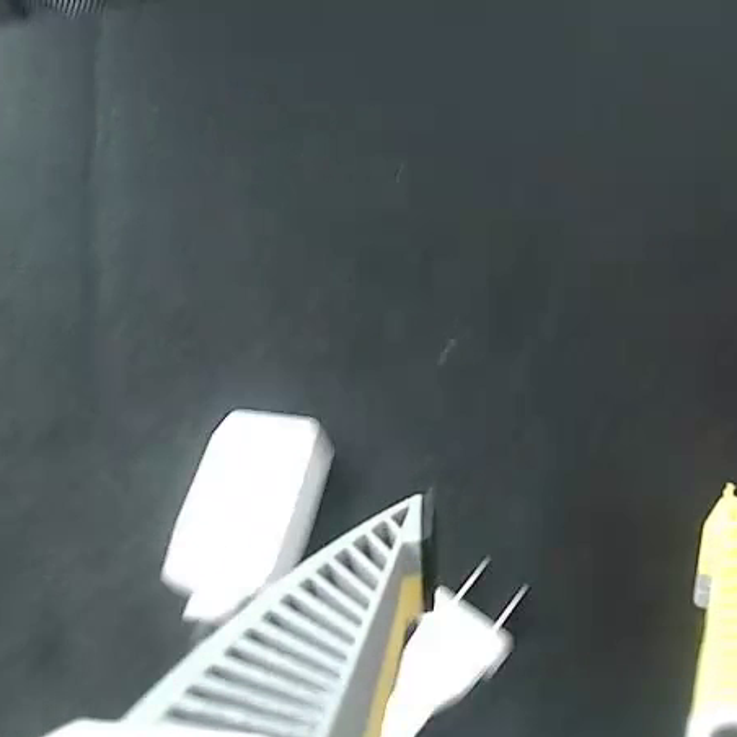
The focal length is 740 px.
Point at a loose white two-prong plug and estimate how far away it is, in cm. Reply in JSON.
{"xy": [450, 641], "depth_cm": 19.6}
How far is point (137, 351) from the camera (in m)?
0.257
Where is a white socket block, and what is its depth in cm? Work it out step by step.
Location: (250, 498)
Opposite edges: (210, 623), (281, 412)
Size in pixels = √((281 - 210)² + (623 - 412)²) = 223 px
True size ≈ 6.0 cm
Distance from the camera = focal length × true size / size in pixels = 740 × 6.0 / 223 = 19.9 cm
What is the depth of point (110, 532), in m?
0.223
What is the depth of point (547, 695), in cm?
19.1
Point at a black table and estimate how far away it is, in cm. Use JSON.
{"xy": [503, 245], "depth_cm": 27.1}
